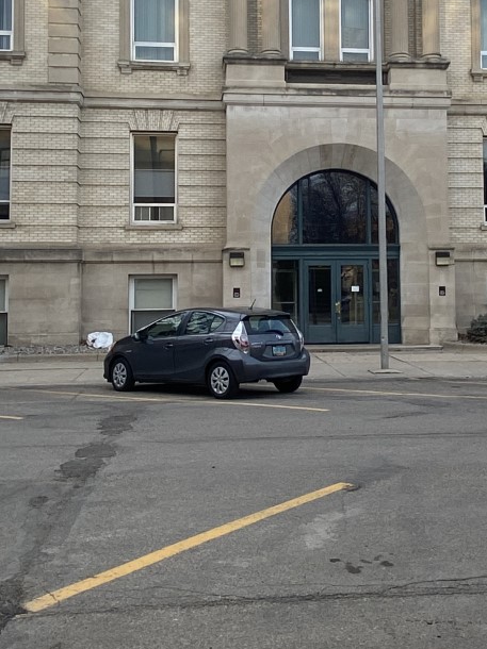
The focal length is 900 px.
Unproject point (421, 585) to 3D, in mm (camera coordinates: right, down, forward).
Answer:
(1059, 1532, 5492)

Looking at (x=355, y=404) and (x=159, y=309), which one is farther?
(x=159, y=309)

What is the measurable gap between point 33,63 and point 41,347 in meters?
7.45

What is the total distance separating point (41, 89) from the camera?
77.3 ft

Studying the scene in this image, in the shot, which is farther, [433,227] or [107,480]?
[433,227]

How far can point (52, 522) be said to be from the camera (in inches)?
278

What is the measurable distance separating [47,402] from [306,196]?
480 inches

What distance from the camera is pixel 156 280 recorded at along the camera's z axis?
24859 mm

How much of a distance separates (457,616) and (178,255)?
20.0m

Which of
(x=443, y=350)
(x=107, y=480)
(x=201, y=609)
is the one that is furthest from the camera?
(x=443, y=350)

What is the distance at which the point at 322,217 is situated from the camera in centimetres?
2454

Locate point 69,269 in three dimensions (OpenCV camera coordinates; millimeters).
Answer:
(-4503, -1477, 23880)

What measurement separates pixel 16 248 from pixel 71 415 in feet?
39.5

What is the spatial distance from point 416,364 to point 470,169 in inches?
307

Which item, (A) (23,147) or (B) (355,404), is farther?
(A) (23,147)

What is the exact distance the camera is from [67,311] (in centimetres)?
2388

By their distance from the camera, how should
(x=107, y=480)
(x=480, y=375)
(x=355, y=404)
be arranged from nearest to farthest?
(x=107, y=480) → (x=355, y=404) → (x=480, y=375)

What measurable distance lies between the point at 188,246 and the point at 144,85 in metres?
4.59

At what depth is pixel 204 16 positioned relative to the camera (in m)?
24.4

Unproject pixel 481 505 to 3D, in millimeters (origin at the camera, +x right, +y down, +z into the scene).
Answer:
(1882, 1421, 7230)

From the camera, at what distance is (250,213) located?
23.8m

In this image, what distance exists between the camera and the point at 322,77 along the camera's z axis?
24358mm

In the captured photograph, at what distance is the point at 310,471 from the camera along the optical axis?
861 centimetres
